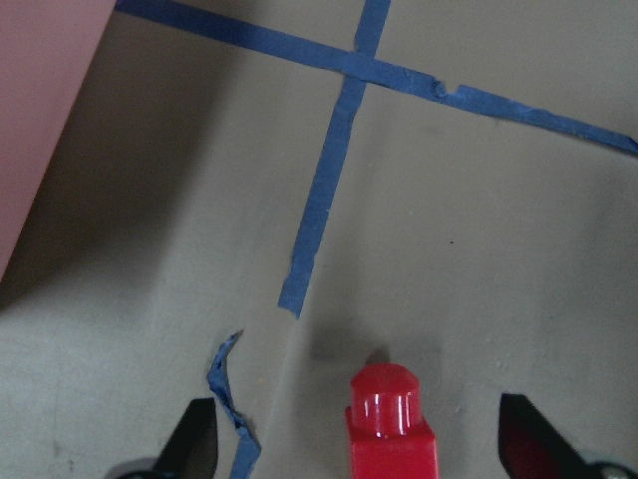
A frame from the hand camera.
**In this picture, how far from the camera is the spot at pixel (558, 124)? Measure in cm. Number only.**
19.3

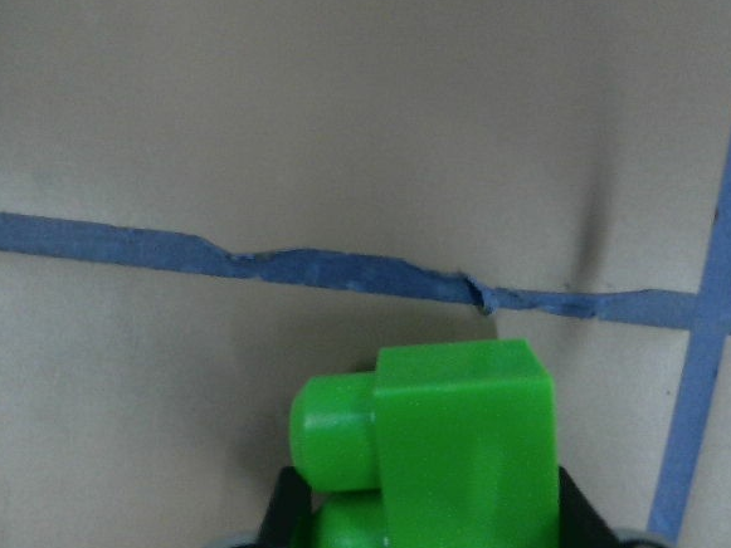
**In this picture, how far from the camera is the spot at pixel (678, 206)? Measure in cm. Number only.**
14.9

